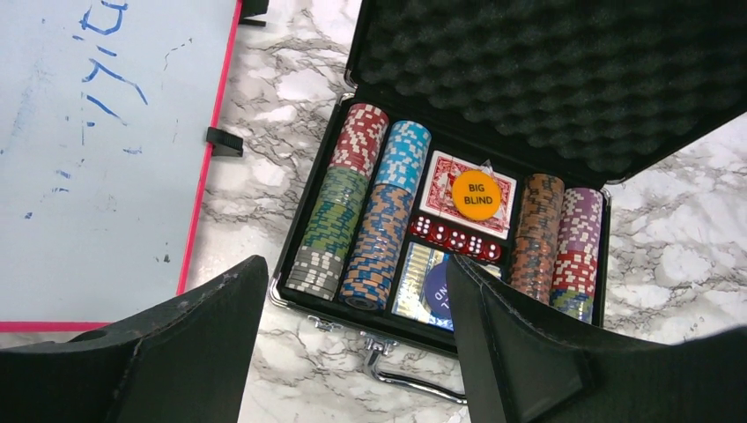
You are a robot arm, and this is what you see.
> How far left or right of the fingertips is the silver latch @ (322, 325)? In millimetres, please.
The TCP must translate sideways to align with the silver latch @ (322, 325), by 38 mm to the left.
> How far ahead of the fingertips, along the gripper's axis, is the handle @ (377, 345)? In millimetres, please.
Counting only the direction the gripper points, the handle @ (377, 345) is ahead of the jaw tips by 36 mm.
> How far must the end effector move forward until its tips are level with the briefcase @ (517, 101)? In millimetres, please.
Depth-wise, along the approach, the briefcase @ (517, 101) lies in front of the fingers by 219 mm.
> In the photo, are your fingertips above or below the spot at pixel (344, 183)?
The fingertips appear below the spot at pixel (344, 183) in the photo.
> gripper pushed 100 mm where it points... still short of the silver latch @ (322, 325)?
Nope.
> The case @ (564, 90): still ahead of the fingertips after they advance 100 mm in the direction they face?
Yep.
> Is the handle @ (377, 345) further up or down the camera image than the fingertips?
The handle @ (377, 345) is further down in the camera image.
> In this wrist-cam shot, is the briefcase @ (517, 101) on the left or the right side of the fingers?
Aligning the TCP with the briefcase @ (517, 101) requires a shift to the right.
